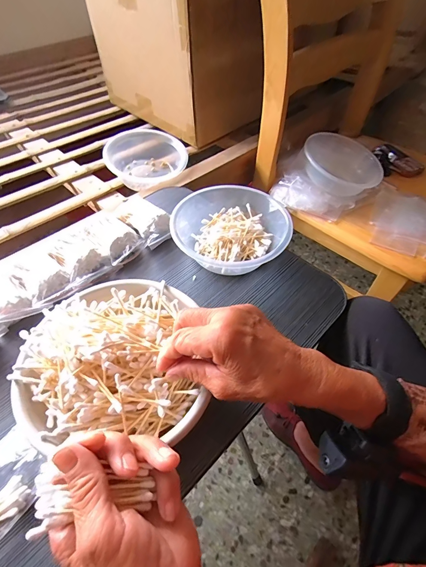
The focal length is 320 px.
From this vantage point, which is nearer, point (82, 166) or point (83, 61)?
point (82, 166)

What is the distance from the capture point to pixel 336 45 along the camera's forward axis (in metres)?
0.799

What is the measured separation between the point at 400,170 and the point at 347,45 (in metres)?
0.340

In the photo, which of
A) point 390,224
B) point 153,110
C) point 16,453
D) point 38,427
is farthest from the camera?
point 153,110

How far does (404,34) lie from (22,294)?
4.566 feet

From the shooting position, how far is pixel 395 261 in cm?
56.8

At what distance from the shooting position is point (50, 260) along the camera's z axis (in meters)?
0.441

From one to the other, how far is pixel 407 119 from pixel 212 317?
4.342 feet

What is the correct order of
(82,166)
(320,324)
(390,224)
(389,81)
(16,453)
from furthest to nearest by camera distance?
(389,81)
(82,166)
(390,224)
(320,324)
(16,453)

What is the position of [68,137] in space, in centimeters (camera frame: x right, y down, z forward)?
(-37.0, -37.4, 80.5)

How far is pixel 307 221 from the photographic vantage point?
2.235ft

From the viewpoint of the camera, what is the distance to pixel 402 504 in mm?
325

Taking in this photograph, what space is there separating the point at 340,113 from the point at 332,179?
1.253 ft

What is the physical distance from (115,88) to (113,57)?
81 millimetres

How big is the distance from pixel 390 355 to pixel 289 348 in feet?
0.604

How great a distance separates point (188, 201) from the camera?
0.502m

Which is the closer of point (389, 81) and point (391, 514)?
point (391, 514)

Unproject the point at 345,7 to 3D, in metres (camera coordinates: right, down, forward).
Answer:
(0.350, -0.727, 0.831)

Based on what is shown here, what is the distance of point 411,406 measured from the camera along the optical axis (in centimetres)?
27.2

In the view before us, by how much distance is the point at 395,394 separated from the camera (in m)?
0.273

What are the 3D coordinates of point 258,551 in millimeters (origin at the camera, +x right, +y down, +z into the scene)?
(93, 548, 644)

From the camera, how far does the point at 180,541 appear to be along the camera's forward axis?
20.2 centimetres

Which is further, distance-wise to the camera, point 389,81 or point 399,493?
point 389,81
